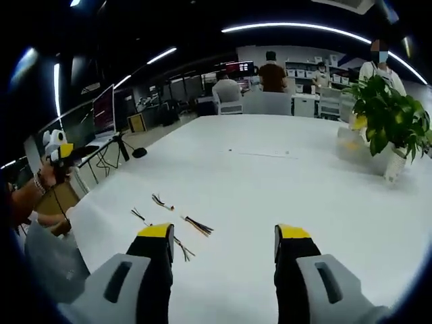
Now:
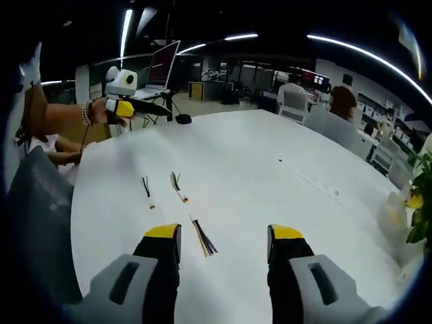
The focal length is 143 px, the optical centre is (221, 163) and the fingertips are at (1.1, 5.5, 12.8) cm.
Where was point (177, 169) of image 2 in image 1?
[155, 190]
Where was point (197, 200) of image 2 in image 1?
[181, 205]
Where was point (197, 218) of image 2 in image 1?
[186, 215]
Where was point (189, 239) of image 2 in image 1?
[185, 235]
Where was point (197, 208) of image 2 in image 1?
[185, 209]
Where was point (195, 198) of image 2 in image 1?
[180, 204]
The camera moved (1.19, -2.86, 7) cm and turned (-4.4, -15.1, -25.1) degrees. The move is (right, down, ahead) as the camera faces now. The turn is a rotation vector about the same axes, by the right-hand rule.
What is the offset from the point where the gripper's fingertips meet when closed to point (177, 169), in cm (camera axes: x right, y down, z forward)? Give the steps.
Same point in image 1: (155, 190)
Lens distortion: too large to triangulate
Estimated depth: about 34.5 cm
Right of the camera: about -10.8 cm
Down from the camera: about 1.3 cm
Offset = (right, down, depth) - fingertips = (-10.8, 1.3, 34.5) - (1.1, 5.5, 12.8) = (-11.9, -4.2, 21.7) cm
Is that point where the fingertips would close? no
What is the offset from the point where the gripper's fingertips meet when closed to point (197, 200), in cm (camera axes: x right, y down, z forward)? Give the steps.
Same point in image 1: (181, 205)
Lens distortion: small
With the camera's turn undone = (181, 205) rotated by (4.4, 15.1, 25.1) degrees = (208, 180)
Parallax in y = 180 - 200 = -20 px
Pixels from centre = 180 - 163 = 17 px
Depth = (focal length * move down - pixels from centre * move ahead) / parallax = (143 * (-2.86) - 17 * 7) / (-20) = (-408.98 - 119) / (-20) = -527.98 / (-20) = 26.4 cm
Right of the camera: about -4.5 cm
Down from the camera: about 7.0 cm
Offset = (right, down, depth) - fingertips = (-4.5, 7.0, 26.4) - (1.1, 5.5, 12.8) = (-5.6, 1.5, 13.6) cm
Is that point where the fingertips would close? no
